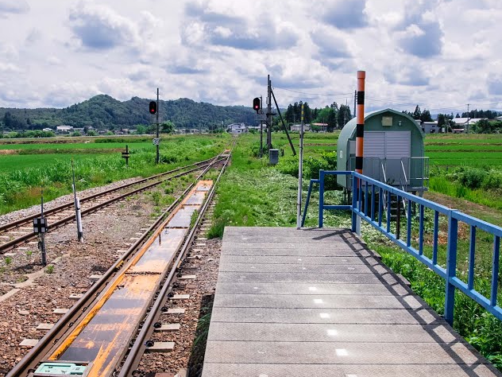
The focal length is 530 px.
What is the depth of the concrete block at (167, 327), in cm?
681.2
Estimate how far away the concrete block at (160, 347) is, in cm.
618.4
